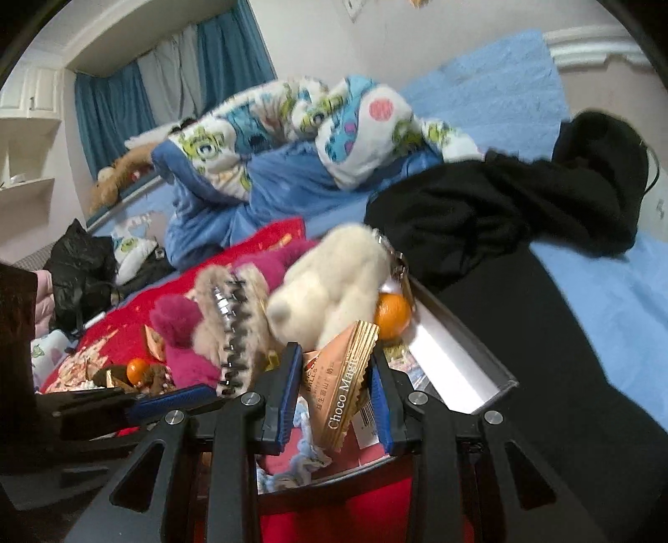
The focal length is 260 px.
Estimate how far from the lens the orange at (392, 315) is.
0.159 meters
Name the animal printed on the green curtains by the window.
The curtains are blue and grey, with no animal print visible.
Can you tell if pixel (398, 135) is closer to the camera than the Choco Magic packet at (342, 376)? Answer yes or no.
No
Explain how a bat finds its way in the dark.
Many bats make high-pitched calls and listen for the echoes that bounce back from objects.
How far back is the black garment at (501, 209) relative to pixel (248, 330), as seen by the camera?
0.069 meters
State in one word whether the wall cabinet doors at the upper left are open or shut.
Shut
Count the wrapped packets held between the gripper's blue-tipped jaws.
One packet
